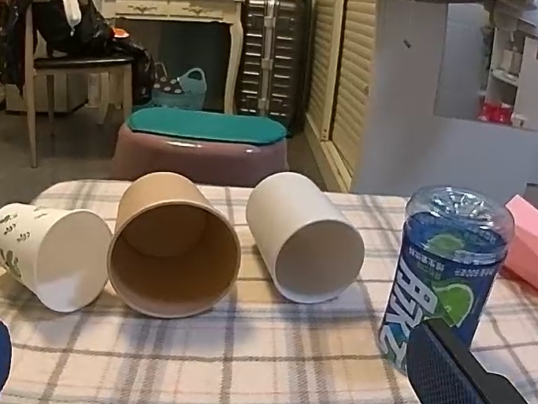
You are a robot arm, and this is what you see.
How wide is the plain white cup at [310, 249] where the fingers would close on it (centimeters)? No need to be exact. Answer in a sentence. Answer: A grasp on the plain white cup at [310, 249] requires a jaw opening of about 7 centimeters.
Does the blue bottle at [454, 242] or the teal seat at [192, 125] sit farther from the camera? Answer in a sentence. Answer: Between the blue bottle at [454, 242] and the teal seat at [192, 125], the object deeper in the scene is the teal seat.
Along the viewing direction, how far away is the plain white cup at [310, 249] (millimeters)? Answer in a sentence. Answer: Measured from the camera, the plain white cup at [310, 249] is 342 millimeters away.
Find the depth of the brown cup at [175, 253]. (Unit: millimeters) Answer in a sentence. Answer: In camera coordinates, the brown cup at [175, 253] has a depth of 391 millimeters.
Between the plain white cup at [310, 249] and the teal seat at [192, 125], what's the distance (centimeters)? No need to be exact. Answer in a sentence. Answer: The direct distance between the plain white cup at [310, 249] and the teal seat at [192, 125] works out to 64 centimeters.
